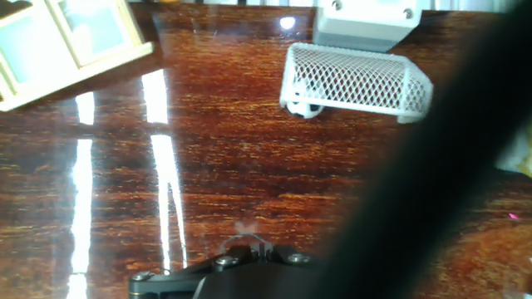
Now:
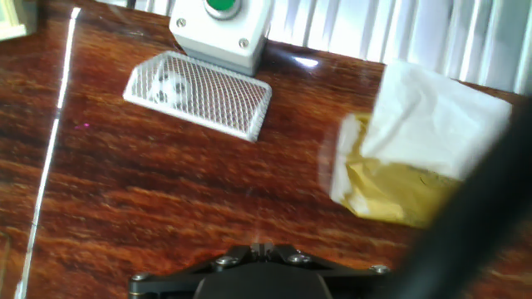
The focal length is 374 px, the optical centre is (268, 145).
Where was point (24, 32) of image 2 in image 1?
[150, 51]
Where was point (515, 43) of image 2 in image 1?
out of view
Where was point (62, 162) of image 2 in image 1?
[207, 182]
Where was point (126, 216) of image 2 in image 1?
[284, 225]
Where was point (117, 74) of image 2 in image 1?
[244, 78]
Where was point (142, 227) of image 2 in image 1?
[302, 233]
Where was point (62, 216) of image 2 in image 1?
[219, 238]
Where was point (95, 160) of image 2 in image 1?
[239, 173]
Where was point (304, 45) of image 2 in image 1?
[434, 8]
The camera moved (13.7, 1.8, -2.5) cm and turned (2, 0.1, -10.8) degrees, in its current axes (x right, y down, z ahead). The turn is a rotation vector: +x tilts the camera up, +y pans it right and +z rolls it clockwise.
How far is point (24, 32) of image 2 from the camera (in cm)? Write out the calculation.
In image 1: (150, 51)
Lens distortion: small
Corrected for the turn = (150, 51) rotated by (-2, -0.1, 10.8) degrees = (169, 44)
Parallax in x = 169 - 24 = 145 px
Pixels from centre = 169 - 268 = -99 px
Depth = (focal length * move right - pixels from centre * move ahead) / parallax = (374 * 13.7 - (-99) * (-2.5)) / 145 = (5123.8 - 247.5) / 145 = 4876.3 / 145 = 33.6 cm
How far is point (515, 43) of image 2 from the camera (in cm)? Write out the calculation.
In image 1: out of view, so can't triangulate
Depth by eye ~ 38.5 cm
